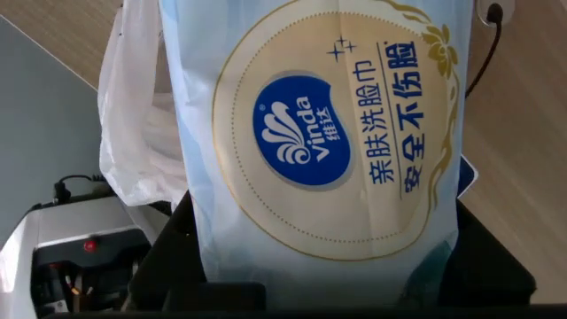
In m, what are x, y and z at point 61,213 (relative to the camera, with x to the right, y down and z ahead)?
(-0.613, 0.154, 0.799)

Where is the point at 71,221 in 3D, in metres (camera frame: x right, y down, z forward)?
(-0.591, 0.180, 0.805)

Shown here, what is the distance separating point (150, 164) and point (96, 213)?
697 millimetres

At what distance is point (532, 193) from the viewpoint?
0.45 m

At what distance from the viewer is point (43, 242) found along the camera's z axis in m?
0.79

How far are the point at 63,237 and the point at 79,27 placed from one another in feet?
2.48

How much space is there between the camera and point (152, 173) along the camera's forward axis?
26.7cm

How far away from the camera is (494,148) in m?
0.42

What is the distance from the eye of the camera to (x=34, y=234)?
78.5 centimetres

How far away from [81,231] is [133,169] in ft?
2.36

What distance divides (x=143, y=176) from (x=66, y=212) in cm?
72.8

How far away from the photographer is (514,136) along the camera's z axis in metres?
0.42

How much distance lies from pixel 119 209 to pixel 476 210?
2.796 ft

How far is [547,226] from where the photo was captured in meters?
0.46

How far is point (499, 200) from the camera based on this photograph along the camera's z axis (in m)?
0.43

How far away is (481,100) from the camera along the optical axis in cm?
40.1

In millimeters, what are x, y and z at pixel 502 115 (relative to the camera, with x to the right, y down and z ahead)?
(315, -60, 412)

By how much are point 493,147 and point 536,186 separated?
11.3 cm
